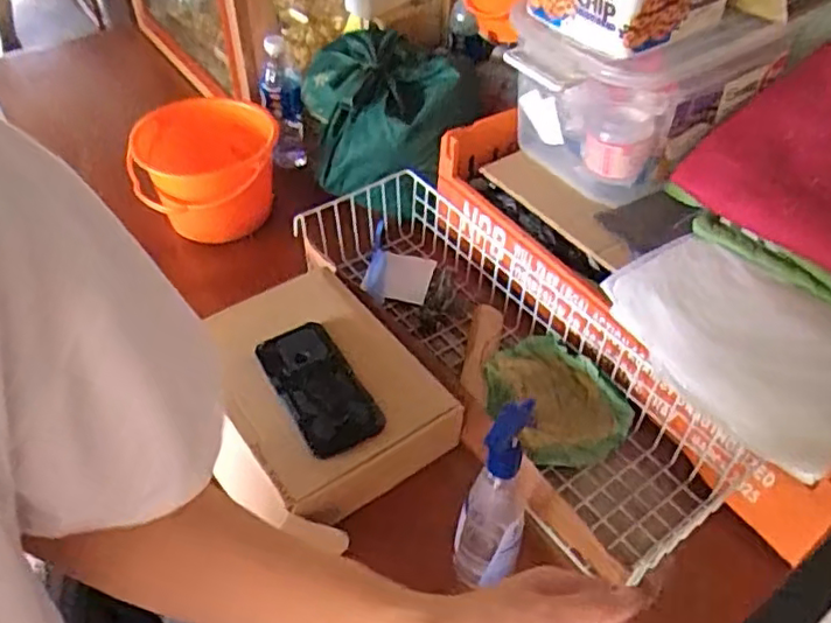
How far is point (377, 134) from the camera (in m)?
0.94
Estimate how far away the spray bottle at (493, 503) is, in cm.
61.4
